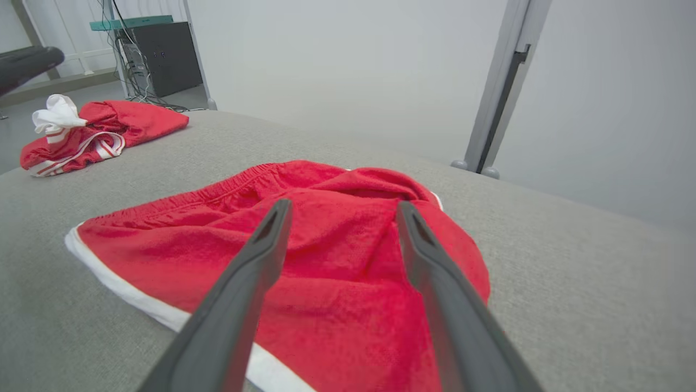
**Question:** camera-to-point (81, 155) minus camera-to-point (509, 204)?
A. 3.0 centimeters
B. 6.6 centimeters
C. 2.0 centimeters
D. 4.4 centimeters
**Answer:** B. 6.6 centimeters

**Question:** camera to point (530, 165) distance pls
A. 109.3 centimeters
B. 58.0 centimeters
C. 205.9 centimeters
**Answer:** B. 58.0 centimeters

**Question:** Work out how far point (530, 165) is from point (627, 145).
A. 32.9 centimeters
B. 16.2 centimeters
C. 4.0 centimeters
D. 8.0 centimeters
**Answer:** B. 16.2 centimeters

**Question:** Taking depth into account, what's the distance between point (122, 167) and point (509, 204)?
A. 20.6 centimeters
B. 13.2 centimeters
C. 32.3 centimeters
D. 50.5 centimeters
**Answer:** D. 50.5 centimeters

